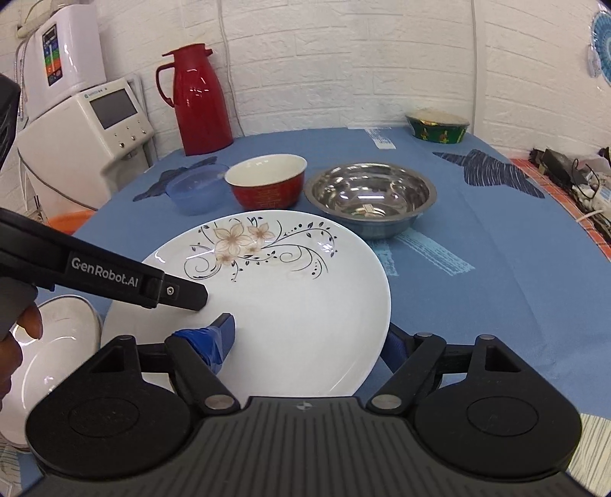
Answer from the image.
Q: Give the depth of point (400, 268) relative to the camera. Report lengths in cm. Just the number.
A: 26.3
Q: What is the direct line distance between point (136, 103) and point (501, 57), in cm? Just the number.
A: 107.2
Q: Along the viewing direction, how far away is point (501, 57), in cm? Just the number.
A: 51.6
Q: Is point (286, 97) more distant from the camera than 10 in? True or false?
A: true
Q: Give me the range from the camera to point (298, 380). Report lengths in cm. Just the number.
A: 12.7
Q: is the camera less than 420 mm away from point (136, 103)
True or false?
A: false
